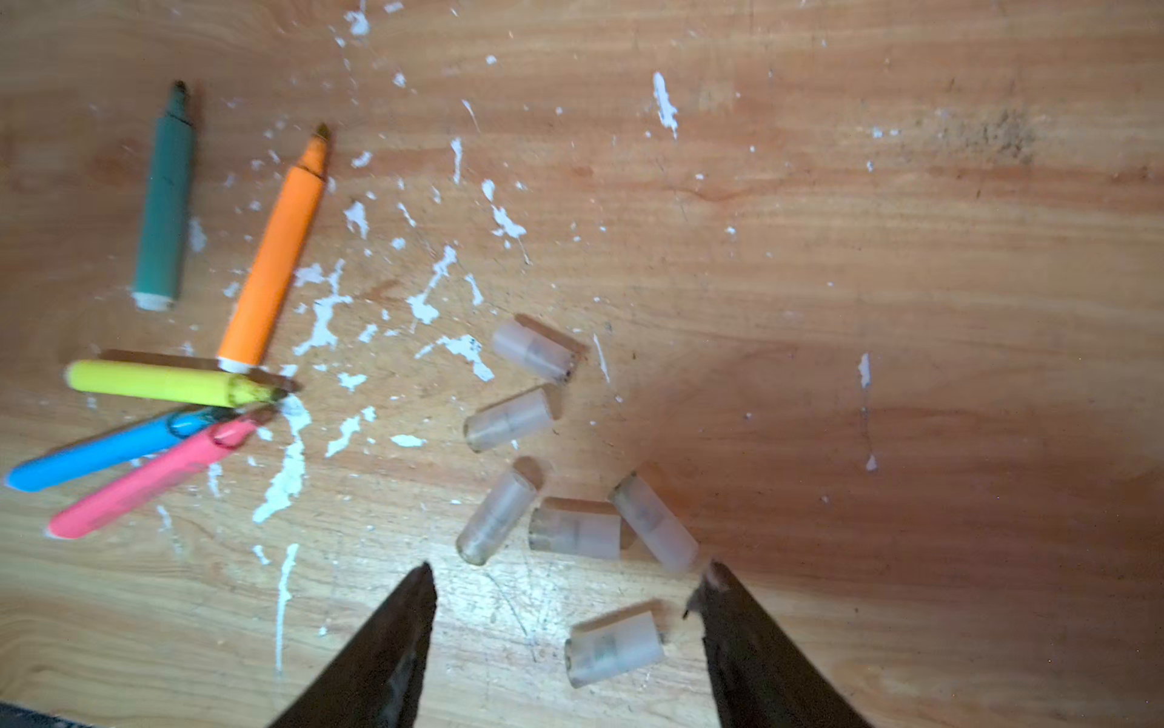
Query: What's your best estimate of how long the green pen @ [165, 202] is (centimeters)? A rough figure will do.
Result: 12 cm end to end.
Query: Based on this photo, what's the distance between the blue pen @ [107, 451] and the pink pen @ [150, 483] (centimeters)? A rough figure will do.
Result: It's about 3 cm.
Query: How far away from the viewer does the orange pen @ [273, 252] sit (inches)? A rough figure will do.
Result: 8 in from the camera.
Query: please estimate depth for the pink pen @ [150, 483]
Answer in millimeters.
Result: 193 mm or so.
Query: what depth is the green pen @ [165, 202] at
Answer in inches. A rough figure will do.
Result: The camera is 9 in from the green pen @ [165, 202].
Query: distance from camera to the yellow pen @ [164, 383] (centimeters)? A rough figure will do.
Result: I'd say 20 cm.
